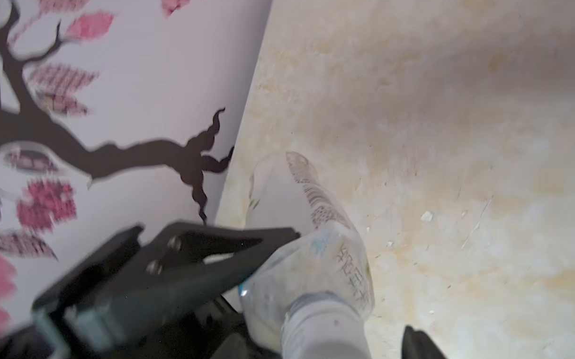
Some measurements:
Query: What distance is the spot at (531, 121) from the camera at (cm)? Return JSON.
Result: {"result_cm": 27.6}
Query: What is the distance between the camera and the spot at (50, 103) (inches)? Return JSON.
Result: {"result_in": 21.6}
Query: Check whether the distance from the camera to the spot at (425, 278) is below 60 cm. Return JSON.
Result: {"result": true}
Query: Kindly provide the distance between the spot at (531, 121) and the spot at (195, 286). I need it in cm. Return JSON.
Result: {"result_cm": 31.6}
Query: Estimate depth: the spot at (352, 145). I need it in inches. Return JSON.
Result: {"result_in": 17.2}
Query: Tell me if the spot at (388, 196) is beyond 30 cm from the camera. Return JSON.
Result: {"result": true}
